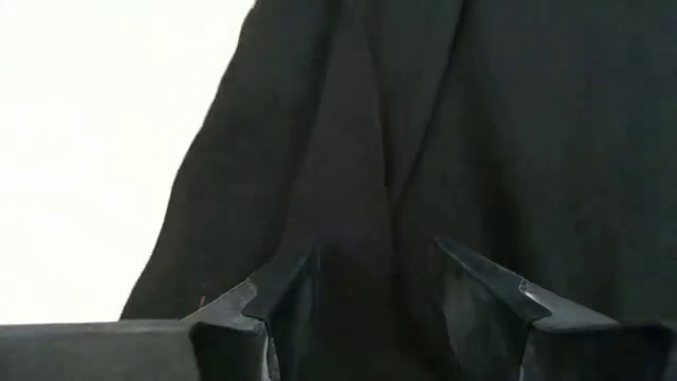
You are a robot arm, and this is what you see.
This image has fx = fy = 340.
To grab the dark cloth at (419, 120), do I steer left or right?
Right.
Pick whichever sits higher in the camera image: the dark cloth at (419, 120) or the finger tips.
The dark cloth at (419, 120).
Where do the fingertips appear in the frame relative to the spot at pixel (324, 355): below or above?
Above.
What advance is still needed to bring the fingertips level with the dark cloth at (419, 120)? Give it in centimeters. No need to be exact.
5 centimeters.
